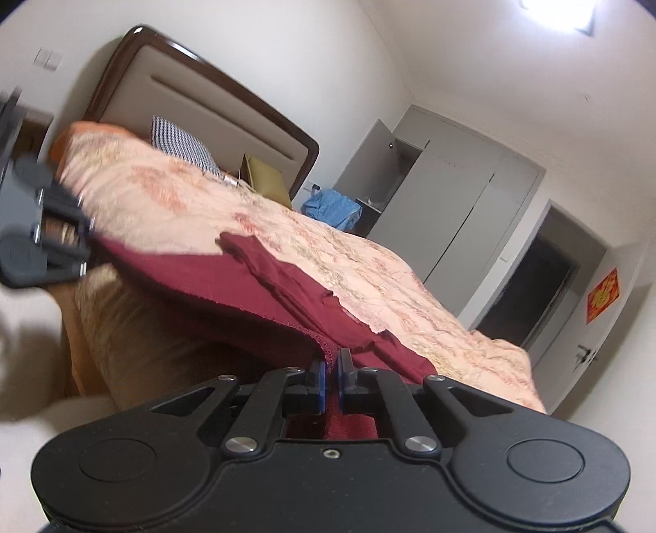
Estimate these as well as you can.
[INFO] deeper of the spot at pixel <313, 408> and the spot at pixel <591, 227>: the spot at pixel <591, 227>
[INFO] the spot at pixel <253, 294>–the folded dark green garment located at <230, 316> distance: no folded dark green garment visible
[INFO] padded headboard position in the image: <213, 110>
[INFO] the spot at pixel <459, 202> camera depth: 2.99 m
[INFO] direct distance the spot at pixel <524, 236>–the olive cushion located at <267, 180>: 2.49 m
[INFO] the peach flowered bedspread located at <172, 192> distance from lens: 0.66 m
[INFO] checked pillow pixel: <184, 149>
